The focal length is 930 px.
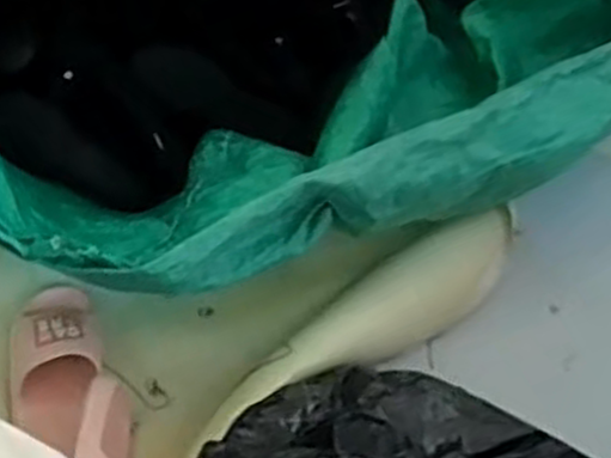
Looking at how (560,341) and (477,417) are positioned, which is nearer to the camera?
(477,417)

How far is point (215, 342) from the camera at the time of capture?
46.16 inches

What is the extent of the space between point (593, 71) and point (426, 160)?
415 mm

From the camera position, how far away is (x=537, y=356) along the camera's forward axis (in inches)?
50.00

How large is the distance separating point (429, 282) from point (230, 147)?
1.000 feet

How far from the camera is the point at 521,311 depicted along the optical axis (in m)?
1.293

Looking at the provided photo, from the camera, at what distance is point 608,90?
4.591ft

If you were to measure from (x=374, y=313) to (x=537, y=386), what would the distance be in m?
0.209

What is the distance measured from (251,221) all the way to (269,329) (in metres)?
0.234

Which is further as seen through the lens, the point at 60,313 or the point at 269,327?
the point at 269,327

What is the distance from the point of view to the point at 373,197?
1.094 metres

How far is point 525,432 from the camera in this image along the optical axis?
998 mm

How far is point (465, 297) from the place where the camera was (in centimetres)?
126.8

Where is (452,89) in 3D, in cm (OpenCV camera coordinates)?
(21.7, -21.9, 150.6)

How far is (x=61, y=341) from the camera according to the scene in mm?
999

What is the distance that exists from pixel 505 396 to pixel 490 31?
56.4cm

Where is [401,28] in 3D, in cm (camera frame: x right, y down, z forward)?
(13.2, -29.2, 138.4)

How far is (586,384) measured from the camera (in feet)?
4.161

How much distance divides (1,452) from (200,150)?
69.8 cm

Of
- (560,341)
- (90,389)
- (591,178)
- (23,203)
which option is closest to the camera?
(90,389)

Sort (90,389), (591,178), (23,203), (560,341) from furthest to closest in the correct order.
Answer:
(591,178)
(560,341)
(23,203)
(90,389)

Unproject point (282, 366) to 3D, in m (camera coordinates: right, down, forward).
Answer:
(-0.029, 0.146, 1.031)

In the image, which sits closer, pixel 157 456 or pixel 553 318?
pixel 157 456
